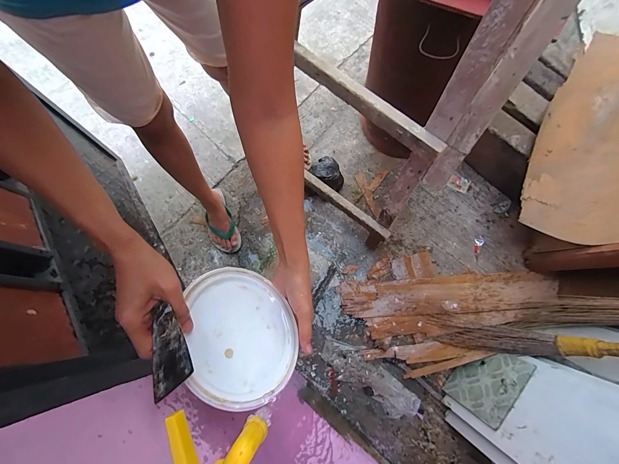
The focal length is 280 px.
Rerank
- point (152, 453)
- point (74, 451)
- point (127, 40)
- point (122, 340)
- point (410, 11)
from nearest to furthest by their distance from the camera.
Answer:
point (74, 451), point (152, 453), point (122, 340), point (127, 40), point (410, 11)

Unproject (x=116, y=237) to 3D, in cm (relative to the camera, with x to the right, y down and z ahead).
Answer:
(-20.7, 0.6, 30.2)

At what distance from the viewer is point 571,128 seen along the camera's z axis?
2.988ft

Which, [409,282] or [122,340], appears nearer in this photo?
[122,340]

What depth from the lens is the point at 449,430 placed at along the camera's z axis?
871 millimetres

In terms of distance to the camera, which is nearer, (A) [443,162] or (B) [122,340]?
(B) [122,340]

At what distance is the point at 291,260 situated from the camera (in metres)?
0.406

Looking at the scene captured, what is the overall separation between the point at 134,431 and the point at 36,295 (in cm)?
25.3

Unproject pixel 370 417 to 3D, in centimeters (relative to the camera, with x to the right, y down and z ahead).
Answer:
(19.2, 58.7, 89.6)

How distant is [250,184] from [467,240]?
85.4cm

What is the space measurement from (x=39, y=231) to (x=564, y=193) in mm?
1250

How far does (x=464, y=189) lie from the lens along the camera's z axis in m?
1.107

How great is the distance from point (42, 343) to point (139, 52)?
533 millimetres

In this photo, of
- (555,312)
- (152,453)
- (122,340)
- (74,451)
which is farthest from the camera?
(555,312)

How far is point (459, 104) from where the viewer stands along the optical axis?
0.474 metres

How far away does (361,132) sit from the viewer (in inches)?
47.28

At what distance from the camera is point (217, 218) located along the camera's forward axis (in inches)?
39.90

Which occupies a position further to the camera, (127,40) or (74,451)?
(127,40)

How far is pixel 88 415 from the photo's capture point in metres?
0.224

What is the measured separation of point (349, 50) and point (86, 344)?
141.5 centimetres

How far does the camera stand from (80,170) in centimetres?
31.2

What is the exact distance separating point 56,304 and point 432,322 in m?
0.963

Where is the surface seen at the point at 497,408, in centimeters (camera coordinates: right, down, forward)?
(49.4, 46.4, 74.4)
